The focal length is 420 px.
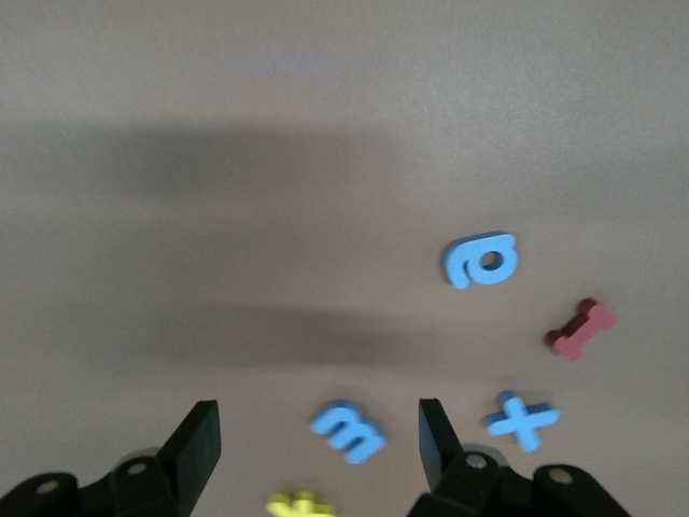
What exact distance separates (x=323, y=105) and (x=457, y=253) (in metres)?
0.094

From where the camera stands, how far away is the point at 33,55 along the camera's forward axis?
18.3 cm

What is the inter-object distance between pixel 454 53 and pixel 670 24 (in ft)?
0.304

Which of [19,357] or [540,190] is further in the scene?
[19,357]

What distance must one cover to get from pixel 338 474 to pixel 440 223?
163 mm

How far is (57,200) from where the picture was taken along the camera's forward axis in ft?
0.662

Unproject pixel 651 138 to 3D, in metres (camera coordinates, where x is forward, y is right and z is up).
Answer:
(0.193, 0.142, 0.057)

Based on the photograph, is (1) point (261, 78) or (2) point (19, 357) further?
(2) point (19, 357)

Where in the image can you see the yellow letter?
(301, 504)

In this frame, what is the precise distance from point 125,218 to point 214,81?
0.080m

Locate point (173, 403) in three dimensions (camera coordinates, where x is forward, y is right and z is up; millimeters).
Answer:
(236, -99, -81)

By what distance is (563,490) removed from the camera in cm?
9.5

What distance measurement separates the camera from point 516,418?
0.751 feet

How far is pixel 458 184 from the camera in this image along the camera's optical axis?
0.655 ft

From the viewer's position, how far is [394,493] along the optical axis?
0.835 ft

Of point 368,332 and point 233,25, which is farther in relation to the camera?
point 368,332

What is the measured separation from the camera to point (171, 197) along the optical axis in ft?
0.661

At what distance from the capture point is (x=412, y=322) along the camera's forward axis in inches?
8.70
